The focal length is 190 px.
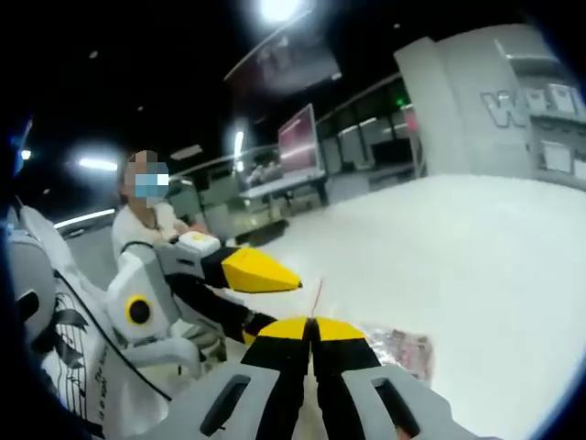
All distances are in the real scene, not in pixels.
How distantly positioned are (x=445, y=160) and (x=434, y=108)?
81.6 cm

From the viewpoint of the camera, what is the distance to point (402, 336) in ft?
0.441

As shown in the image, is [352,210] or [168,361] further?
[352,210]

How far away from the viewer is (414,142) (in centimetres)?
250.8

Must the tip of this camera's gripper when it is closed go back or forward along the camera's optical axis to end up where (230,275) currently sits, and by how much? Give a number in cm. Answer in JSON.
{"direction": "back", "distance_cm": 3.6}

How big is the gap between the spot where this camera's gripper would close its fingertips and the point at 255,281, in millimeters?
61

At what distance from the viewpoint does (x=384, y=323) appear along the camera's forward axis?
6.24 inches

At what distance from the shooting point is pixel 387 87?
2.562m

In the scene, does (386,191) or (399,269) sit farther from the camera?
(386,191)

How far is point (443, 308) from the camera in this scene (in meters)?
0.144

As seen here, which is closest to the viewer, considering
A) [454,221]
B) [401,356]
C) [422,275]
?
[401,356]

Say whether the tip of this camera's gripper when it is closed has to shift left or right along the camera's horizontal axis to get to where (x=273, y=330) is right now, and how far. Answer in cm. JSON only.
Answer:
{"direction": "left", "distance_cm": 2.7}

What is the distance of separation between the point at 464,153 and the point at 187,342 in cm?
323.2

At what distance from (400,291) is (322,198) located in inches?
27.32

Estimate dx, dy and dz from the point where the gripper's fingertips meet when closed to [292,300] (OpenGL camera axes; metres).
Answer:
(-0.027, -0.037, -0.105)

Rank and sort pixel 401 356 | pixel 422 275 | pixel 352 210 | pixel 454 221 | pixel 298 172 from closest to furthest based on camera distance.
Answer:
pixel 401 356, pixel 422 275, pixel 454 221, pixel 352 210, pixel 298 172

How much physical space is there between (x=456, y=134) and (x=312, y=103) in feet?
8.676

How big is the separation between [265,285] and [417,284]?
0.624 ft

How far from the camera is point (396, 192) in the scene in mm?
712

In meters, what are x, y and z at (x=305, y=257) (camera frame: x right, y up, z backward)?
(0.001, -0.055, -0.349)

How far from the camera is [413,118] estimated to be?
2360mm

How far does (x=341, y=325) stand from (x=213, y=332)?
0.112m

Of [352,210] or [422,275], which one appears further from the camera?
[352,210]

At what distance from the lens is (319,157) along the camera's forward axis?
608 millimetres

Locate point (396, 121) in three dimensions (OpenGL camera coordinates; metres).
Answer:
(1.551, 1.792, -2.702)

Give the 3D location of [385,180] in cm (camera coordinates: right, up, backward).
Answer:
(105.3, 60.4, -232.8)

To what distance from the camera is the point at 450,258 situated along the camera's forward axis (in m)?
0.214
